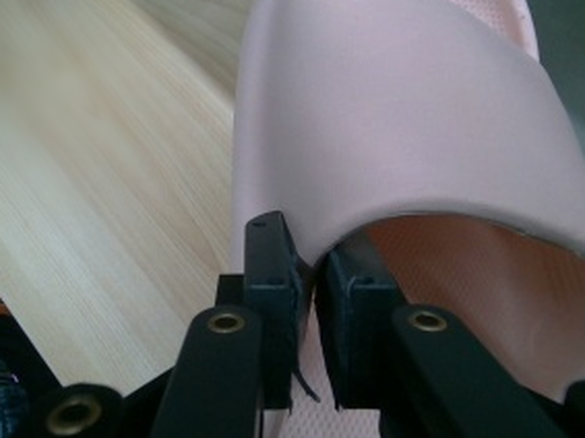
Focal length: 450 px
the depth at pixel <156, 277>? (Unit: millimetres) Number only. 288
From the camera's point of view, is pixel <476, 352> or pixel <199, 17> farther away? pixel <199, 17>
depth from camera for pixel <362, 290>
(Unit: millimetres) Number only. 74
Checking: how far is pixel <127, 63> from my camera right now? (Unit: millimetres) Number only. 323
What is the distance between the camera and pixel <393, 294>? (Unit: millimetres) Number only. 75
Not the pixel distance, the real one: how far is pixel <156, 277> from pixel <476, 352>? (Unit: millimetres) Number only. 254
